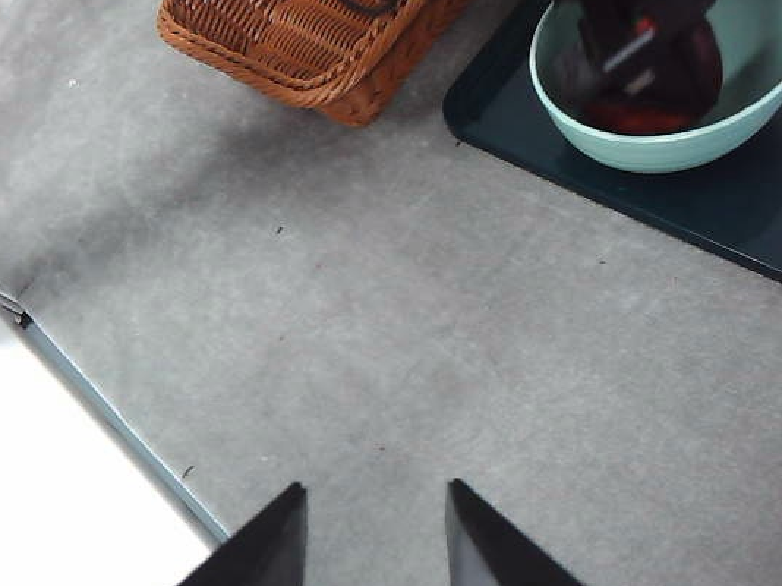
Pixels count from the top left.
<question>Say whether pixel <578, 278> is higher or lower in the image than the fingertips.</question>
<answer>higher</answer>
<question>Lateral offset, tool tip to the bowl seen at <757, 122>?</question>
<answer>0.160 meters to the right</answer>
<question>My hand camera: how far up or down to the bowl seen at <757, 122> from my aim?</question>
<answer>0.059 meters up</answer>
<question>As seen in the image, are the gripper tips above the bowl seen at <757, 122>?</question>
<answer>no</answer>
